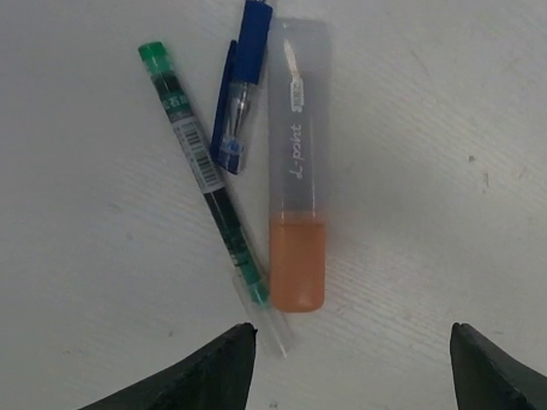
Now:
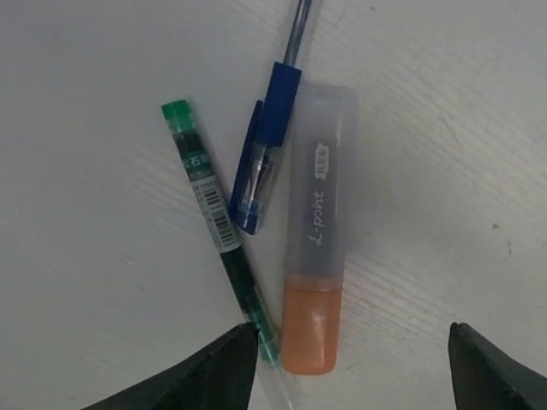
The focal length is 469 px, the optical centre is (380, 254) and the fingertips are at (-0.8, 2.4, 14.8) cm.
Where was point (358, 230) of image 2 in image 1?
[338, 165]
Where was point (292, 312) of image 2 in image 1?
[278, 252]
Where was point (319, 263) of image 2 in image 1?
[301, 197]
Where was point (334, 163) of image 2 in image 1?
[309, 95]
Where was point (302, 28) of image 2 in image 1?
out of view
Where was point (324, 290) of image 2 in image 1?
[308, 225]
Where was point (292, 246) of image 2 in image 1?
[274, 185]
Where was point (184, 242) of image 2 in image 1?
[168, 187]
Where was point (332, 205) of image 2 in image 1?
[310, 137]
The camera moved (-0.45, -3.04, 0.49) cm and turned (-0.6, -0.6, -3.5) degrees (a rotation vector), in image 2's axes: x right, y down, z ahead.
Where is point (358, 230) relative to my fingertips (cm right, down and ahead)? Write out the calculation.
Same point in image 1: (338, 165)
Lens distortion: small
Corrected for the turn = (338, 165) rotated by (0.6, 0.6, 3.5) degrees = (349, 158)
Shift in y = 158 - 230 = -72 px
Pixels from centre = 158 - 254 = -96 px
Depth = (focal length * move down - pixels from centre * move ahead) / shift = (469 * (-3.04) - (-96) * 0.49) / (-72) = (-1425.76 - (-47.04)) / (-72) = -1378.72 / (-72) = 19.1 cm
Right of the camera = (x - centre x) * depth / focal length = (358 - 380) * 19.1 / 469 = -0.9 cm
Down from the camera = (y - centre y) * depth / focal length = (230 - 254) * 19.1 / 469 = -1.0 cm
Offset = (right, down, depth) - fingertips = (-0.9, -1.0, 19.1) - (-0.8, 2.4, 14.8) = (-0.1, -3.4, 4.3) cm
Between the fingers? no
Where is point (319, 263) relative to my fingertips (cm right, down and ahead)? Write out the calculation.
Same point in image 1: (301, 197)
Lens distortion: small
Corrected for the turn = (301, 197) rotated by (0.6, 0.6, 3.5) degrees = (310, 188)
Shift in y = 188 - 263 = -75 px
Pixels from centre = 188 - 254 = -66 px
Depth = (focal length * move down - pixels from centre * move ahead) / shift = (469 * (-3.04) - (-66) * 0.49) / (-75) = (-1425.76 - (-32.34)) / (-75) = -1393.42 / (-75) = 18.6 cm
Right of the camera = (x - centre x) * depth / focal length = (319 - 380) * 18.6 / 469 = -2.4 cm
Down from the camera = (y - centre y) * depth / focal length = (263 - 254) * 18.6 / 469 = 0.4 cm
Offset = (right, down, depth) - fingertips = (-2.4, 0.4, 18.6) - (-0.8, 2.4, 14.8) = (-1.6, -2.0, 3.8) cm
Between the fingers? no
